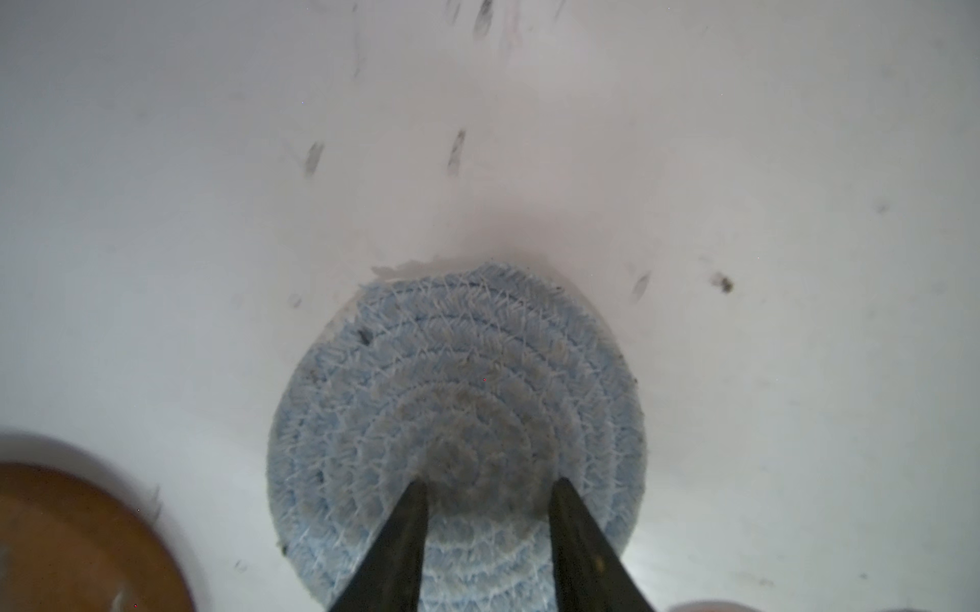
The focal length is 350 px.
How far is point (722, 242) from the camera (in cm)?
9.6
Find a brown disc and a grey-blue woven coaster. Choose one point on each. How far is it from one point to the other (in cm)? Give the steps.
Brown disc: at (83, 557), depth ≈ 8.9 cm
Grey-blue woven coaster: at (467, 383), depth ≈ 9.6 cm
Offset in the image plane ≈ 10.7 cm
Depth offset = 9.6 − 8.9 = 0.7 cm
Total distance = √(offset in the image plane² + depth offset²) = √(10.7² + 0.7²) = 10.7 cm
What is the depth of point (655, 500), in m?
0.101
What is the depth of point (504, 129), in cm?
9.3
